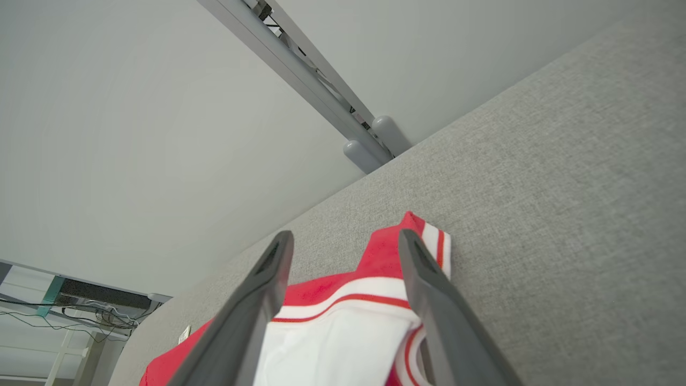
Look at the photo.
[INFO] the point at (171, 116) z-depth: 46 centimeters
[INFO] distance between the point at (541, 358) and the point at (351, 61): 41 centimeters
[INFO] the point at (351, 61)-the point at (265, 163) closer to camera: the point at (351, 61)
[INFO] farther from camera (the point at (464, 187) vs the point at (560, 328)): the point at (464, 187)
